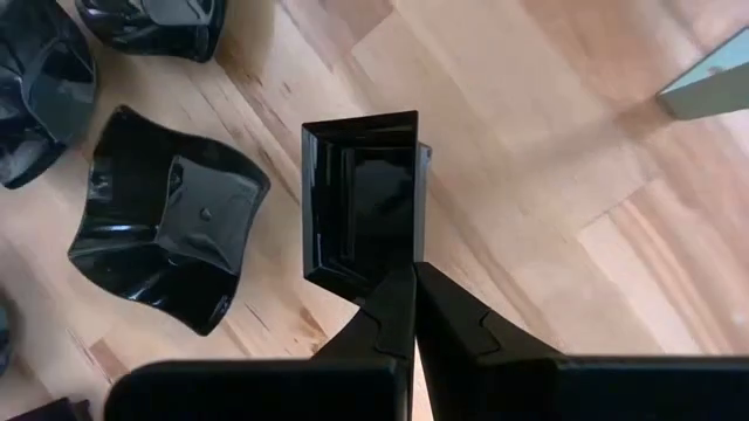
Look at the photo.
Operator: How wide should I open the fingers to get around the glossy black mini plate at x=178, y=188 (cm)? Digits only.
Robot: 8.5
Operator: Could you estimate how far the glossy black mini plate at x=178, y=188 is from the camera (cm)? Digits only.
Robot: 20.0
